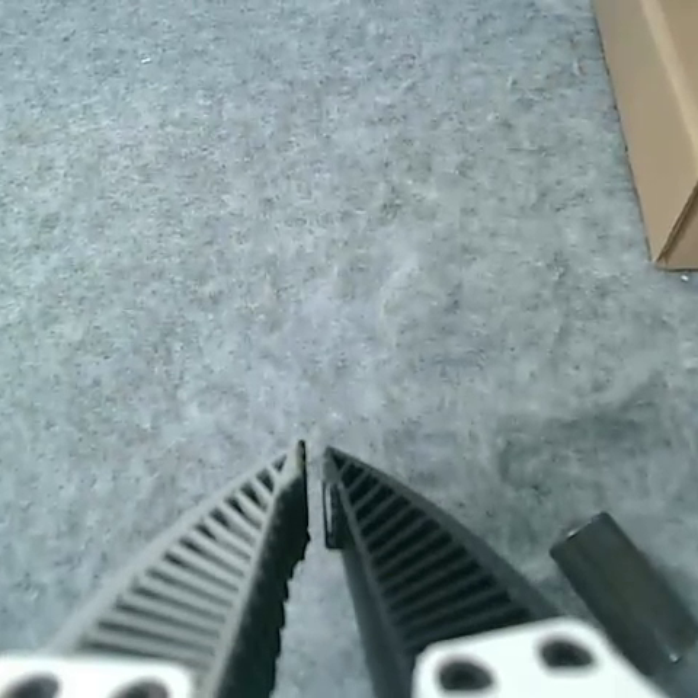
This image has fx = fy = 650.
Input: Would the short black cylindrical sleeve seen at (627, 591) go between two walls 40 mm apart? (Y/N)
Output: Y
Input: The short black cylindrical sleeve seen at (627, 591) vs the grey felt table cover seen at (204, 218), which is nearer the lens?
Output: The short black cylindrical sleeve
